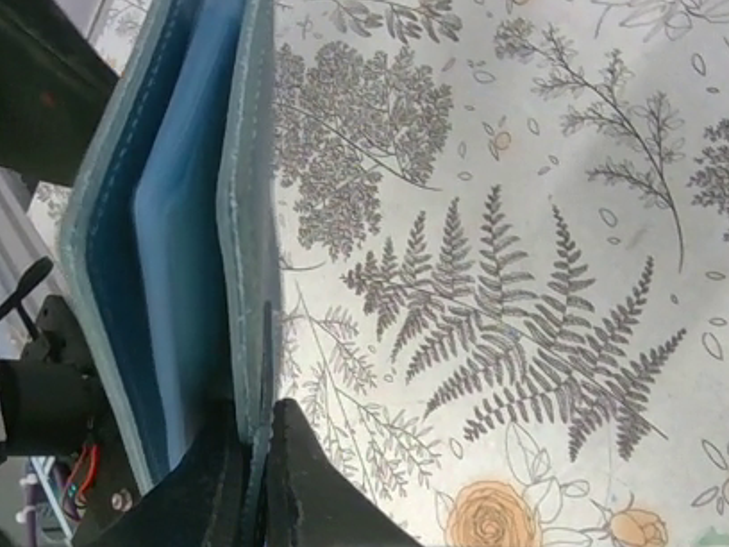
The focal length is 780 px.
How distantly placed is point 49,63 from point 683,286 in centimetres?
21.8

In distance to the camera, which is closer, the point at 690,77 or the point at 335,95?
the point at 690,77

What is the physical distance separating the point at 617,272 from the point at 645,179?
0.114ft

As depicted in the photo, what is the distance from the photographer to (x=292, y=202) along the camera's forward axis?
16.21 inches

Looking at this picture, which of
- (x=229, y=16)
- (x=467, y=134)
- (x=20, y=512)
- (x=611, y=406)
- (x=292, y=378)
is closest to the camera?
(x=229, y=16)

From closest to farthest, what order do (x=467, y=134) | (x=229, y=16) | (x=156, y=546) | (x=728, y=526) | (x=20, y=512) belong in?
(x=156, y=546)
(x=229, y=16)
(x=728, y=526)
(x=467, y=134)
(x=20, y=512)

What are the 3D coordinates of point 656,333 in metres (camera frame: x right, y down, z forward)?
(0.101, 0.021, 0.284)

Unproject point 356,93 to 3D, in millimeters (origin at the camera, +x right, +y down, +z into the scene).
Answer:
(-5, -89, 395)

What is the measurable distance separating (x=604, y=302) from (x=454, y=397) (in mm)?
73

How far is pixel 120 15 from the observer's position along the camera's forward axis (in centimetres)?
56.5

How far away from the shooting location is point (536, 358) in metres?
0.31

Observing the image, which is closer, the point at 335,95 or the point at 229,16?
the point at 229,16

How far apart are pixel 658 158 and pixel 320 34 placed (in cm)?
19.8

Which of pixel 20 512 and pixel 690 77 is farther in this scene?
pixel 20 512

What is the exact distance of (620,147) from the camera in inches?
11.95

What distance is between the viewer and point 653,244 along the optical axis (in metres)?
0.29

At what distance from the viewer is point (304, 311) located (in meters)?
0.39

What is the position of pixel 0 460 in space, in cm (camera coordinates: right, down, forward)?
(-21.3, 10.9, 42.5)

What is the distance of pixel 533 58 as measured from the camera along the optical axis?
334 mm

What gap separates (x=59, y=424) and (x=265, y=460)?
40.5 centimetres

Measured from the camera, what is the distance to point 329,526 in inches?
3.26

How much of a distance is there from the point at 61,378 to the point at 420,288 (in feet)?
0.84

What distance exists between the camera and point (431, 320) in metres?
0.34
